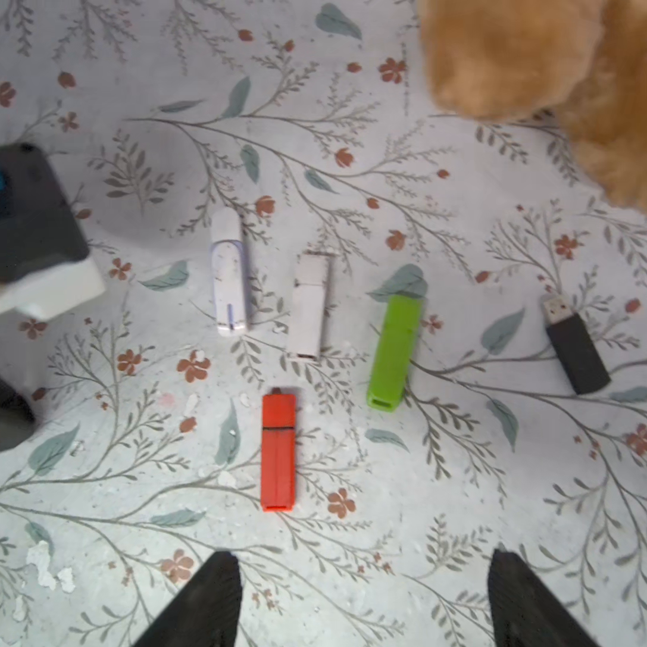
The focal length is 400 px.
Move the end effector until it points at the rounded white drive seen at (228, 272) — how far in each direction, sideways and vertical? Round it. Answer in a sentence.
Answer: The offset is 8 centimetres to the left and 3 centimetres up.
Move the end effector until it points at the square-ended white drive seen at (311, 305) — how far in each direction, sideways and vertical? Round it. Answer in a sentence.
Answer: The offset is 3 centimetres to the left and 1 centimetre up.
Move the end effector until it points at the teddy bear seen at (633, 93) — how far in each direction, sideways and vertical? Round it. Answer in a sentence.
Answer: The offset is 10 centimetres to the right and 10 centimetres up.
Operator question: is the black usb drive seen at (576, 346) on the right of the gripper? Return a boolean.
Answer: true
Looking down the gripper's axis, how far ahead of the tips is the black usb drive seen at (576, 346)? Round it. Tell me briefly.
Answer: Roughly 13 centimetres.
Is the green drive seen at (394, 353) on the left or right of the gripper as seen in the photo? Tell me briefly.
Answer: Right, judging by the image.
How far is it, along the gripper's heading, from the fingertips to the teddy bear? Round it. Tell me briefly.
Answer: 12 centimetres forward.
